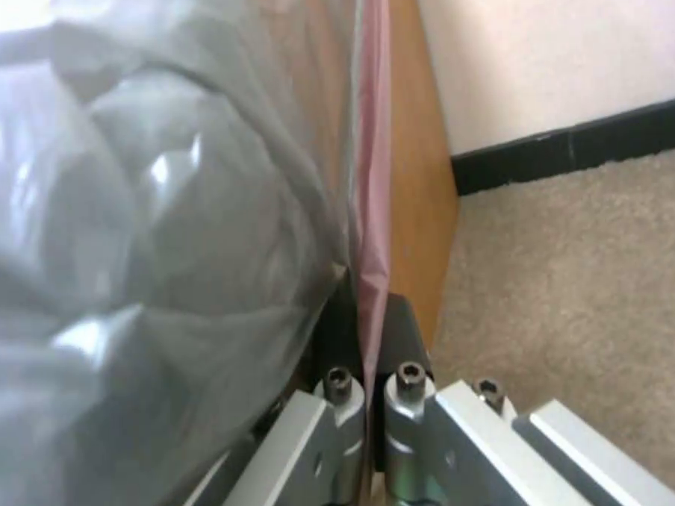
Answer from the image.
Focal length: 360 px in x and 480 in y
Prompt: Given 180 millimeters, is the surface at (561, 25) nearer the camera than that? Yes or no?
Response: no

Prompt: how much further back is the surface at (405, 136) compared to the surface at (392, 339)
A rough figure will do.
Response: 308 millimeters

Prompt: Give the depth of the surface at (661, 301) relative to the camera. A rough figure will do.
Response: 343 millimeters

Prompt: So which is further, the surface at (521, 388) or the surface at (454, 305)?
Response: the surface at (454, 305)

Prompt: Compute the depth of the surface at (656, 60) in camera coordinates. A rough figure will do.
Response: 437 millimeters

